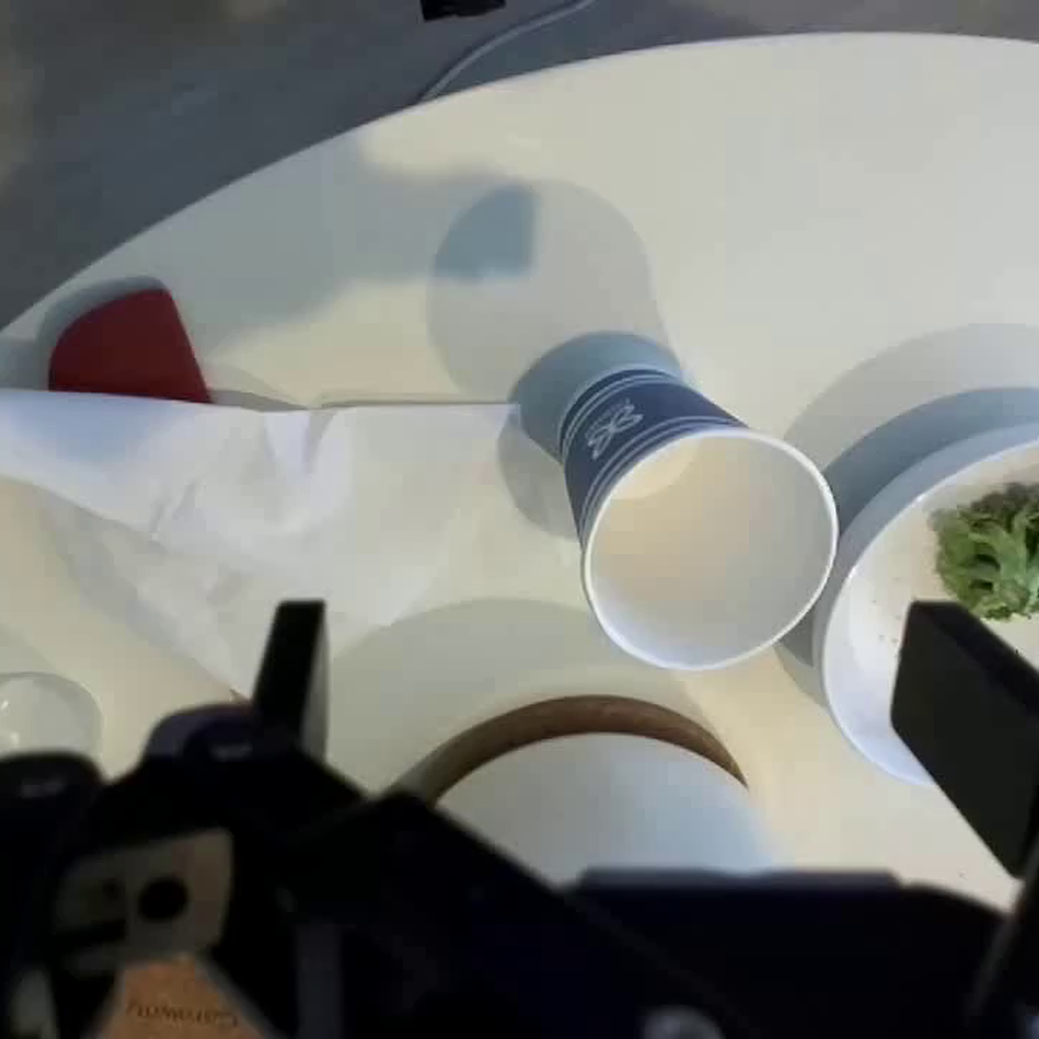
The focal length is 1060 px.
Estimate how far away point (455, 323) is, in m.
0.430
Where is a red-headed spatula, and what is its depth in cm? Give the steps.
Location: (129, 348)
Edges: (57, 333), (191, 343)
Size in pixels = √((191 - 57)² + (343 - 333)²) = 134 px
Actual size ≈ 5.0 cm
Depth = focal length · actual size / size in pixels = 1060 · 5.0 / 134 = 39.6 cm
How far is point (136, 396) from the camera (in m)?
0.413
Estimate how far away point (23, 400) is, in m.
0.397
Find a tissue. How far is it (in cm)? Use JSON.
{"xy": [264, 498], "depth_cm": 45.5}
